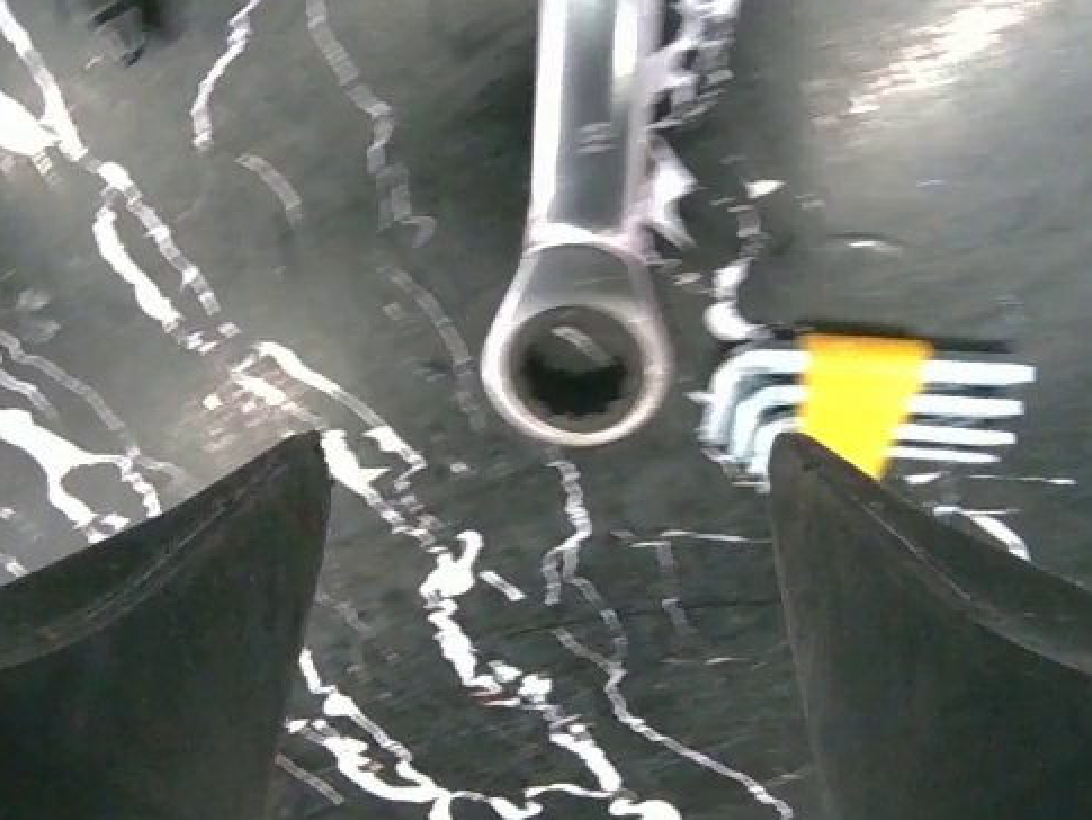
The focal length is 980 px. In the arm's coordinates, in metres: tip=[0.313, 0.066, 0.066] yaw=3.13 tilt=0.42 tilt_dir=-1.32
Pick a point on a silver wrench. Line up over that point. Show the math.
Silver wrench: at (579, 352)
Where the gripper would land: (574, 310)
Error right in the picture ≈ 0.001 m
Error up in the picture ≈ -0.010 m
Picture right, in the arm's axes = (cos(yaw), sin(yaw)) = (cos(3.13), sin(3.13)) = (-1.000, 0.012)
Picture up, in the arm's axes = (-sin(yaw), cos(yaw)) = (-0.012, -1.000)
Move = error right × picture right + error up × picture up = 0.001 × (-1.000, 0.012) + (-0.010) × (-0.012, -1.000) = (-0.001, 0.010) m
New position = tip + move = (0.313, 0.066) + (-0.001, 0.010) = (0.312, 0.076) m
Length of the move = √((-0.001)² + 0.010²) = 0.010 m
Lined up to begin with (within 0.02 m)? 0.010 < 0.02, so yes
